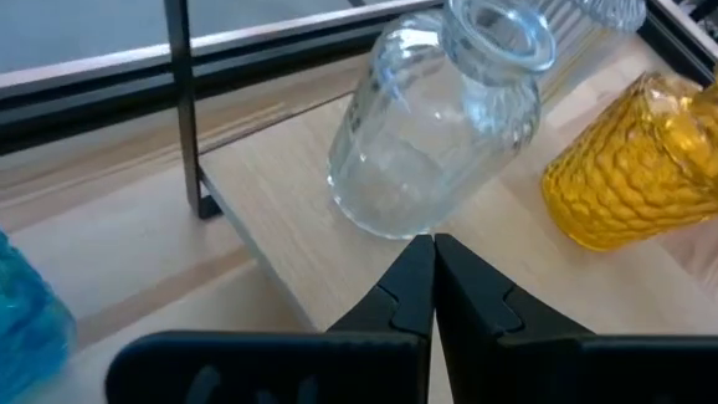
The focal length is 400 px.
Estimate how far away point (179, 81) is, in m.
0.119
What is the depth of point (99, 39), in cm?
116.3
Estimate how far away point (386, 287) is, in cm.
7.2
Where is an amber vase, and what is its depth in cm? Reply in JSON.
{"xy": [652, 169], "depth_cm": 16.8}
